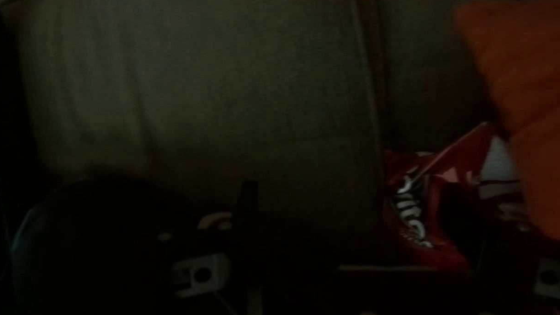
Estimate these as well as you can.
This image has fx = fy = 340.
| camera-to-orange pillow at (534,105) distance | 7.2 inches |
| camera range to the red snack packet at (416,206) | 9.5 inches |
| shallower of the surface at (62,131) and the surface at (528,34) | the surface at (528,34) |
